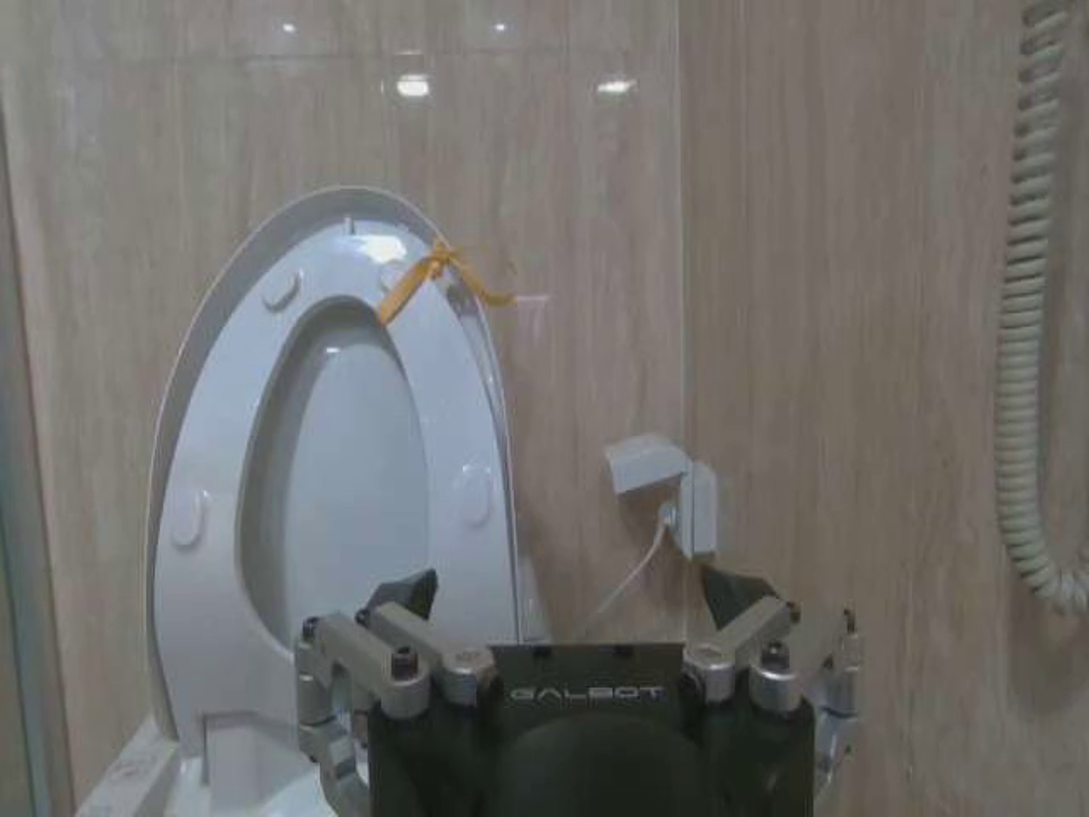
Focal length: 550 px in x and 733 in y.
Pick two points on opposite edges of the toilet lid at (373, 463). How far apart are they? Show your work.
Real size ≈ 36.6 cm
Edges: (152, 479), (506, 454)
Apparent size = √((506 − 152)² + (479 − 454)²) = 355 px
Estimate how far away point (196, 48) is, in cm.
85.7
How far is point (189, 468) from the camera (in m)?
0.57
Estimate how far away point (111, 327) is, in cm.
87.5
